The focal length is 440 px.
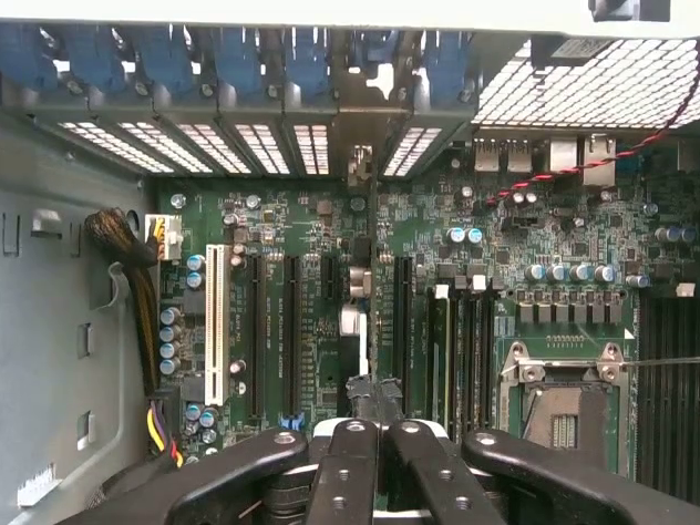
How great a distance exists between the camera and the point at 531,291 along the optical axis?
24.8 cm

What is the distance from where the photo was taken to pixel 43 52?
0.126 metres

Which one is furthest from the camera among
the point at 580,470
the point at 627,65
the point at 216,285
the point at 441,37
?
the point at 216,285

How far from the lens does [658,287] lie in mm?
242

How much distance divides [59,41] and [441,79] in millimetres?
112

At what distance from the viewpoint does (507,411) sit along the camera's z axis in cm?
24.6

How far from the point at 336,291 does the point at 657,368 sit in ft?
0.625

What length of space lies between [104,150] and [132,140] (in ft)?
0.074

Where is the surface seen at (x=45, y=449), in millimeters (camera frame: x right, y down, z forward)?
(-113, 69, 159)

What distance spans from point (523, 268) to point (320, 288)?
0.116m

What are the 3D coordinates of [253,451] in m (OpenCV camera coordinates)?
(-0.021, 0.042, 0.096)

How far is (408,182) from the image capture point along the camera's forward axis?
247 millimetres

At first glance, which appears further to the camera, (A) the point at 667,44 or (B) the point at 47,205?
(B) the point at 47,205

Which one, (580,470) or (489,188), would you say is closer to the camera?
(580,470)

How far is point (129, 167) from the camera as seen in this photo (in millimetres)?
211

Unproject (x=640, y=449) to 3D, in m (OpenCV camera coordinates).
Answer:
(0.169, 0.108, 0.250)

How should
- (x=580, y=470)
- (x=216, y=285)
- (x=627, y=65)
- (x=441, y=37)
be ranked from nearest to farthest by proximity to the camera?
(x=580, y=470) < (x=441, y=37) < (x=627, y=65) < (x=216, y=285)

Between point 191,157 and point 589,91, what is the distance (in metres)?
0.169

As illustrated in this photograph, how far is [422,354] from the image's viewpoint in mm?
244

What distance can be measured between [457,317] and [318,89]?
14.9 cm

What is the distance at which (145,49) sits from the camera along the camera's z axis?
124 millimetres

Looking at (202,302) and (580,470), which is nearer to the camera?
(580,470)

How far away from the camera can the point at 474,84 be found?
13.9cm
